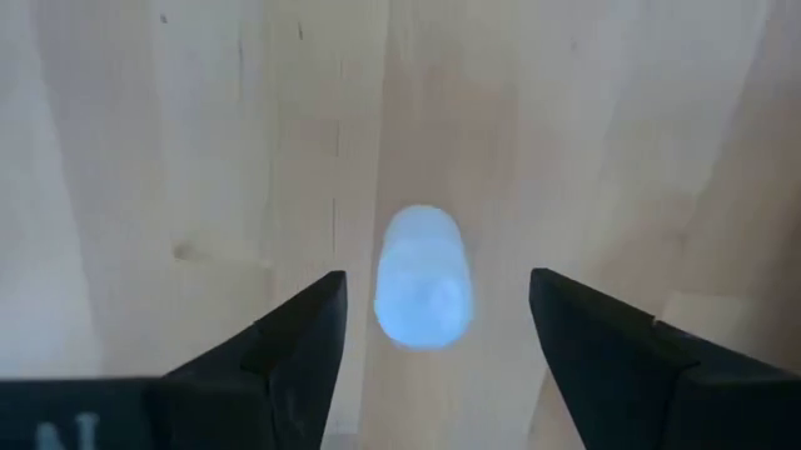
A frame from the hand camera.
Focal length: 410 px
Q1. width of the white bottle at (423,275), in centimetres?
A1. roughly 3.1 cm

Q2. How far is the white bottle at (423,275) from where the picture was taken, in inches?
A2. roughly 5.1 in

